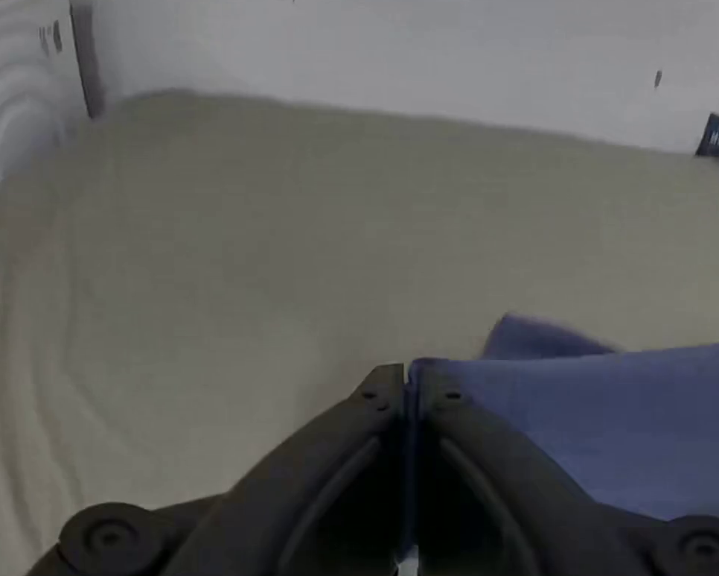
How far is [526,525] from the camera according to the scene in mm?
58

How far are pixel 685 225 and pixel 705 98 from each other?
535 mm

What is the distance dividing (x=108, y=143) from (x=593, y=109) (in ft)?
3.839

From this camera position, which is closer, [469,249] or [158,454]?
[158,454]

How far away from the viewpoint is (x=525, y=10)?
0.757 metres

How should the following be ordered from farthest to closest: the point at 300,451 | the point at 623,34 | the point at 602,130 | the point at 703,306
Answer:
the point at 602,130
the point at 623,34
the point at 703,306
the point at 300,451

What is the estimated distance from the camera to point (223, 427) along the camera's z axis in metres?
0.399

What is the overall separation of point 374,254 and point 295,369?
0.206m

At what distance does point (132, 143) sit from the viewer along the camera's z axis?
0.774 meters

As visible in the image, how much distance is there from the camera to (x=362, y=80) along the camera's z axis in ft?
3.096

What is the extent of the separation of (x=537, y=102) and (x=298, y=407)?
0.911m

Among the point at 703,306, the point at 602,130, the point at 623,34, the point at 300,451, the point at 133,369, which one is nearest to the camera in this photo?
the point at 300,451

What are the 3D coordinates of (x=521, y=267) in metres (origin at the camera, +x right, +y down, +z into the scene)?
(0.226, -0.023, 0.563)

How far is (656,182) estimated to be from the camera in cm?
75.0

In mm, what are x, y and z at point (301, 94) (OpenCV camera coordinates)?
(-157, -484, 991)

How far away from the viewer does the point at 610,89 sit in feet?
2.793

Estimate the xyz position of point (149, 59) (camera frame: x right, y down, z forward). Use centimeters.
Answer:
(-60.7, -59.1, 96.8)

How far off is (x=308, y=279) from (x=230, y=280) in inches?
3.96

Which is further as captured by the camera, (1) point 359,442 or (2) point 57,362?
(2) point 57,362

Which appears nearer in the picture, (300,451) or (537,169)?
(300,451)

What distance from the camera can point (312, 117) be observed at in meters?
0.902

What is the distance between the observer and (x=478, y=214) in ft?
2.126

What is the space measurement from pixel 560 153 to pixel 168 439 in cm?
88.6
